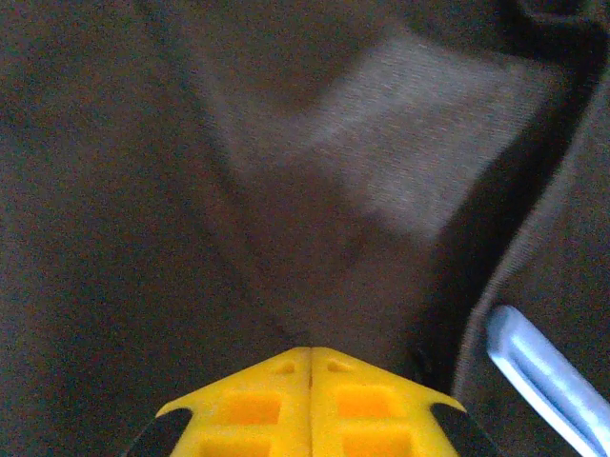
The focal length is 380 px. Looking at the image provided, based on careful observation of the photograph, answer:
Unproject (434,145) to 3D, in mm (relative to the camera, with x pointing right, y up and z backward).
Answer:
(44, 28, -127)

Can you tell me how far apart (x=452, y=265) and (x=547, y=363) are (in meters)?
0.042

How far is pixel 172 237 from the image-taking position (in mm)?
126

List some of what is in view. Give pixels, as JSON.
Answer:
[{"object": "dark fabric", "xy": [143, 189]}]

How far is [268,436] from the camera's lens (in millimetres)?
59

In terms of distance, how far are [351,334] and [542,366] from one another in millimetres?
61

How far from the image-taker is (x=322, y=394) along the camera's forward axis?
2.69 inches

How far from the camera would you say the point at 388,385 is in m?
0.071

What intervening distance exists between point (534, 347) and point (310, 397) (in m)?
0.088

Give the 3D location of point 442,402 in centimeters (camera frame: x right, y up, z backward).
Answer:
(2.4, -3.1, -6.5)

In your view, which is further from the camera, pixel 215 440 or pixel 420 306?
pixel 420 306

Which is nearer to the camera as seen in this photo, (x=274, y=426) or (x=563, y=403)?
(x=274, y=426)

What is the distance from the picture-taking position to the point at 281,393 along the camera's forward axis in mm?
70

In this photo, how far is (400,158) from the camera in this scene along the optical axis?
12.8cm

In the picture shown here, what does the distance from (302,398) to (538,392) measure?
0.300ft

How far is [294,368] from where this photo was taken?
3.13 inches

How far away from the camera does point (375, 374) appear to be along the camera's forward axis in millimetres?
75
